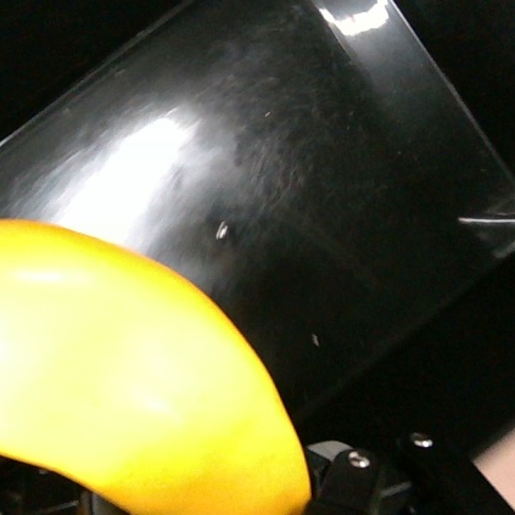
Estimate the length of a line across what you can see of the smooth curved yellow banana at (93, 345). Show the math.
True span ≈ 4.1 cm
Edges: (40, 466), (134, 253)
Span in pixels = √((134 − 40)² + (466 − 253)²) = 233 px
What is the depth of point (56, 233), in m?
0.079
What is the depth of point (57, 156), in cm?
24.7
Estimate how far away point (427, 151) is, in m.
0.262
